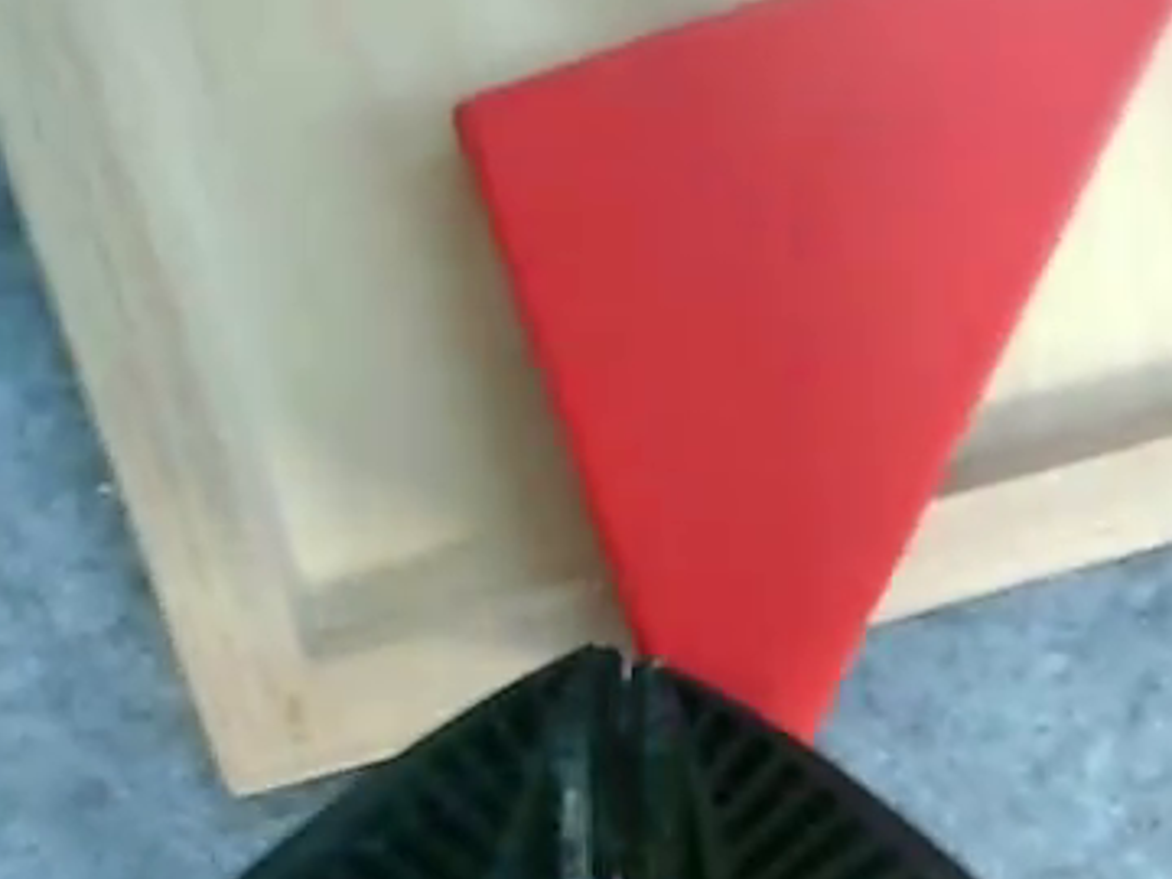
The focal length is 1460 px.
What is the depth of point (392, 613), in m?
0.134
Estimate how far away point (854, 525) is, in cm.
12.7
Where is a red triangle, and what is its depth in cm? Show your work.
Position in the image: (782, 216)
Edges: (567, 68), (1022, 294)
Size in pixels = sqrt((1022 - 567)^2 + (294 - 68)^2) = 508 px
Real size: about 4.2 cm
Depth = focal length * real size / size in pixels = 1460 * 4.2 / 508 = 12.1 cm
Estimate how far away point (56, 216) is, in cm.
11.9
